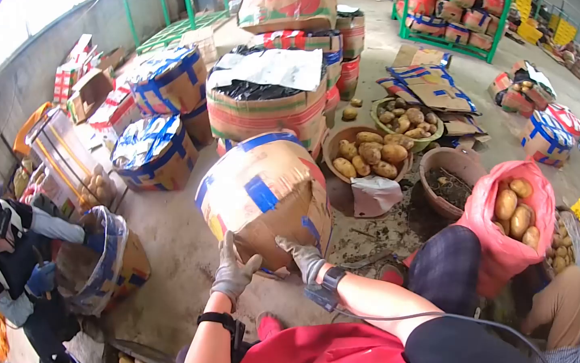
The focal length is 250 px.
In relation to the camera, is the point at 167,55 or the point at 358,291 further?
the point at 167,55

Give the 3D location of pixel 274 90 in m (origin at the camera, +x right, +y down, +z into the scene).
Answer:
(-0.057, -0.291, 0.761)

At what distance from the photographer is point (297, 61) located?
821 millimetres

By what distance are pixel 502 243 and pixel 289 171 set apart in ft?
1.91

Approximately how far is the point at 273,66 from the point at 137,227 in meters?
1.04

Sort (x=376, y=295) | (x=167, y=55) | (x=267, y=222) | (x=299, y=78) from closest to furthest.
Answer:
(x=376, y=295), (x=267, y=222), (x=299, y=78), (x=167, y=55)

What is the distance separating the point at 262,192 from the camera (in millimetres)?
611

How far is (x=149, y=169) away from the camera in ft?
3.52

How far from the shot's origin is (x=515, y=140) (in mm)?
1249

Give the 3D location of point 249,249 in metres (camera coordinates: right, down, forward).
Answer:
(-0.103, 0.164, 0.588)

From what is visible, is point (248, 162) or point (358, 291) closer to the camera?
point (358, 291)

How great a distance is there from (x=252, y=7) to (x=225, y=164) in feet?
2.69

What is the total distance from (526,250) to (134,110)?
2119 millimetres

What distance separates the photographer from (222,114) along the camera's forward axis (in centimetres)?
86.8

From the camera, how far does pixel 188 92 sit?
116.8 cm

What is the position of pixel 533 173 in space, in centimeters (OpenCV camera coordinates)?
(74.1, -3.8, 48.5)

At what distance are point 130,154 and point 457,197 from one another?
1642mm

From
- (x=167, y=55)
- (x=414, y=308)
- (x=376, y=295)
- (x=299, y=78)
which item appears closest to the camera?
(x=414, y=308)

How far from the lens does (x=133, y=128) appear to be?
4.087ft

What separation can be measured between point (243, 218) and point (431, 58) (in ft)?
6.45

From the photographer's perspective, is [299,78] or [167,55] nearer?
[299,78]

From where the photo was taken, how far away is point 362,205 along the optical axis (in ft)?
3.37

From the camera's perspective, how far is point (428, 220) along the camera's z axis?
964 millimetres
